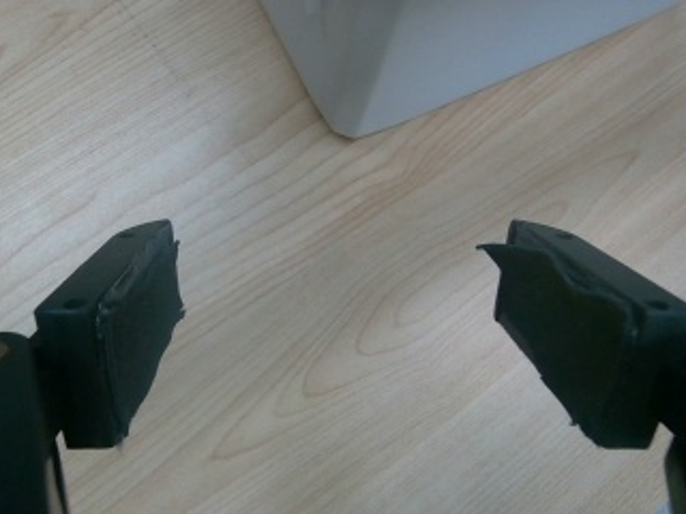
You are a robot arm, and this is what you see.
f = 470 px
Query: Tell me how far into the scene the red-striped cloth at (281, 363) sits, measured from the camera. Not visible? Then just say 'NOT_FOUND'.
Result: NOT_FOUND
Query: Do you have the box in sight? Reply YES or NO.
Result: YES.
